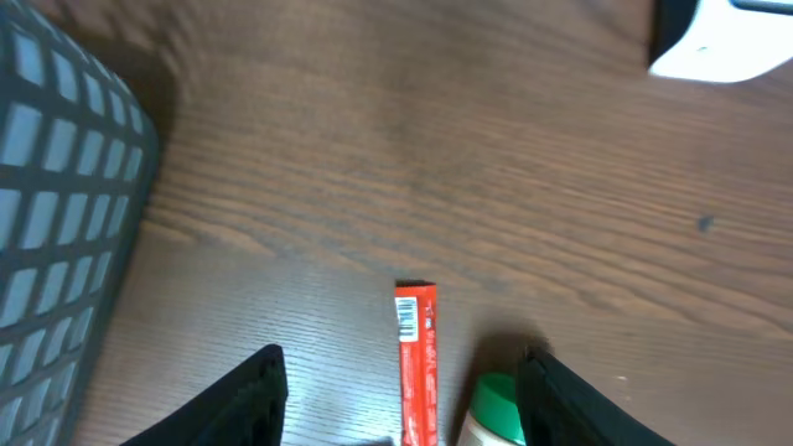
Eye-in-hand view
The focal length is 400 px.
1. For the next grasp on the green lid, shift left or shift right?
Right.
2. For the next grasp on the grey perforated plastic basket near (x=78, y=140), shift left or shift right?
Left.
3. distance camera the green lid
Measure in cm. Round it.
About 27 cm.
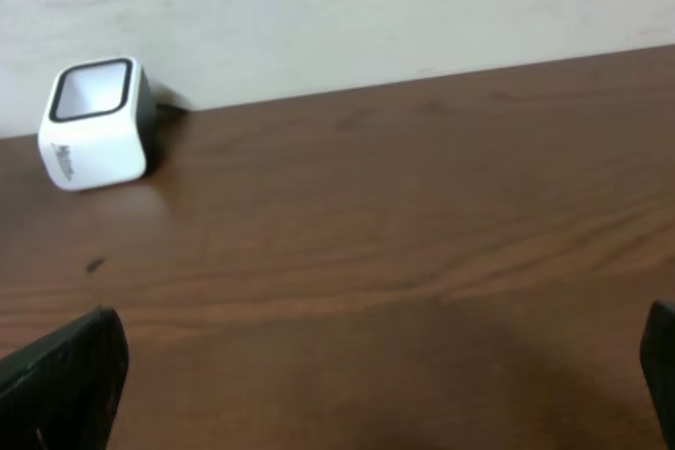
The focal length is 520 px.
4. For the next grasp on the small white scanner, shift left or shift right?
Left.
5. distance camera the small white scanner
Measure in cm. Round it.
About 46 cm.
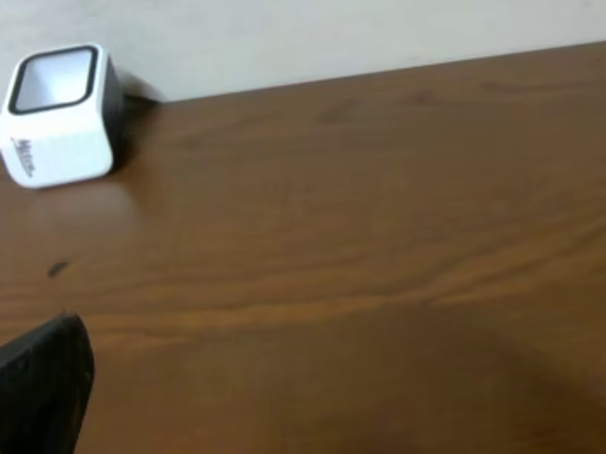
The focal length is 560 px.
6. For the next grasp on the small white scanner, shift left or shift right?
Left.
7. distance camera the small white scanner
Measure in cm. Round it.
About 46 cm.
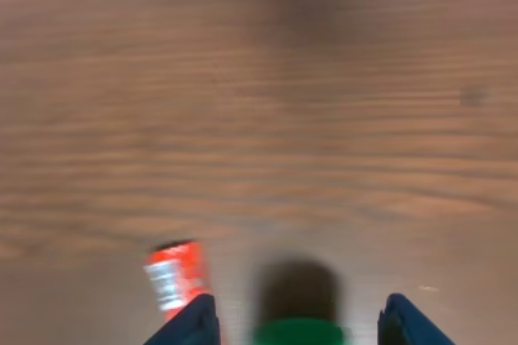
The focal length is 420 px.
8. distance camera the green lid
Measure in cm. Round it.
About 25 cm.
